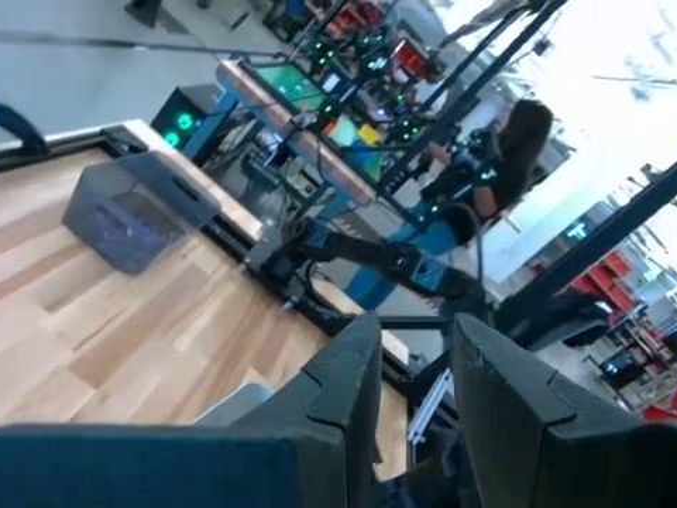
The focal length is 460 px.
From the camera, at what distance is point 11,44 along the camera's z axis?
7.962 ft

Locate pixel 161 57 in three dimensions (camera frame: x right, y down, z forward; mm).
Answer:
(-1351, -1513, 3635)

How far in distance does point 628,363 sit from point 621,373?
130 millimetres

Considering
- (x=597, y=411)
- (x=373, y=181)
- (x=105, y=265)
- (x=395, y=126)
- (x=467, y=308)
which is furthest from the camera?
(x=395, y=126)

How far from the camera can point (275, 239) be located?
0.901 meters

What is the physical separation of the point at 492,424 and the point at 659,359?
5529mm

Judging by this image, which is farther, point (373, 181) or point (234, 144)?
point (234, 144)

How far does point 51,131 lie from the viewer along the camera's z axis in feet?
7.034

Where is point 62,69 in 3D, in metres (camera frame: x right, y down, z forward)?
(-1.465, -0.983, 2.564)

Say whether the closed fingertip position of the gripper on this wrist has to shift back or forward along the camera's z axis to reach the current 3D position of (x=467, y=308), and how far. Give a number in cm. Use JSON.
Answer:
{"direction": "forward", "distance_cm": 41.6}

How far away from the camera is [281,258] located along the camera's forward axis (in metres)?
0.848

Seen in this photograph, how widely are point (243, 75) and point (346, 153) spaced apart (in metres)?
0.501

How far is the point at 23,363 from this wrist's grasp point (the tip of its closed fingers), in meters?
0.495

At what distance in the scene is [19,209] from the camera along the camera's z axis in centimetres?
60.0

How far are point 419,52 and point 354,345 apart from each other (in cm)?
493.8

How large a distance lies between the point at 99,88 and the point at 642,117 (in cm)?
468.9

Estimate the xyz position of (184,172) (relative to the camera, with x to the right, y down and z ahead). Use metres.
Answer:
(-0.257, -0.136, 0.791)

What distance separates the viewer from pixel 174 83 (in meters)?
3.411

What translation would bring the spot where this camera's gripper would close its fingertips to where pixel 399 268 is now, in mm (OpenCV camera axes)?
(60, -1, 475)

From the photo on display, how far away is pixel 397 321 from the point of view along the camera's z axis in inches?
33.76

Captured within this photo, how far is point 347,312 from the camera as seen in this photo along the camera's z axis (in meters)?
0.975

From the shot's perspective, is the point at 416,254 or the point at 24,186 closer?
the point at 416,254

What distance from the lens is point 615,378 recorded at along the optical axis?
4627 millimetres

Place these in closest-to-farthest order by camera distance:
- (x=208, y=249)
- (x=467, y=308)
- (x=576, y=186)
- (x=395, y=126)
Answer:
(x=467, y=308) → (x=208, y=249) → (x=395, y=126) → (x=576, y=186)

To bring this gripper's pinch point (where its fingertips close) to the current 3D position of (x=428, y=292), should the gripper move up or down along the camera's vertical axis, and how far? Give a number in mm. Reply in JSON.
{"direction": "down", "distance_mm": 28}

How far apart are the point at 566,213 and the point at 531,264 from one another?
702 mm

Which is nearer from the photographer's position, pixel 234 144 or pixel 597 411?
pixel 597 411
